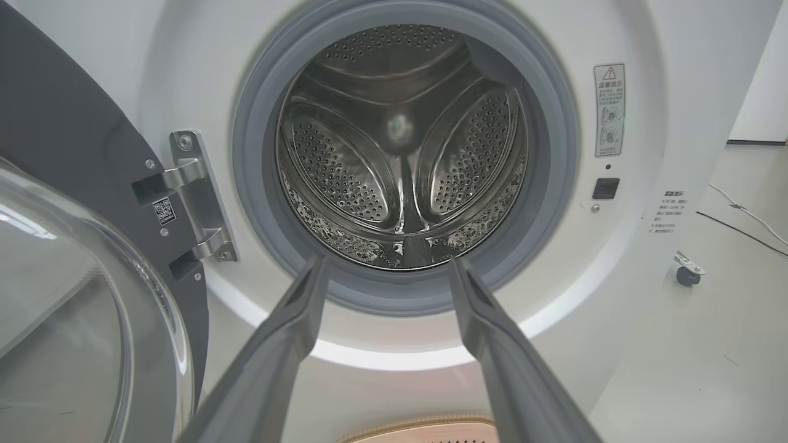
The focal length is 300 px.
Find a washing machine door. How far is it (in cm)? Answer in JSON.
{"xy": [61, 154], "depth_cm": 15.2}
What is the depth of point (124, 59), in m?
0.215
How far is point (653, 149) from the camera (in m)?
0.233
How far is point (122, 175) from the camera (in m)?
0.199
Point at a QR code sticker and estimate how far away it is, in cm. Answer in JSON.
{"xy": [164, 210], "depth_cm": 23.7}
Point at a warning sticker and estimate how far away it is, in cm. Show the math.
Pixel: (609, 109)
Edges: (609, 65), (610, 156)
Span in pixels = √((610 − 609)² + (156 − 65)²) = 91 px
Physical span ≈ 6.8 cm
Depth = focal length × physical span ÷ span in pixels = 300 × 6.8 ÷ 91 = 22.4 cm
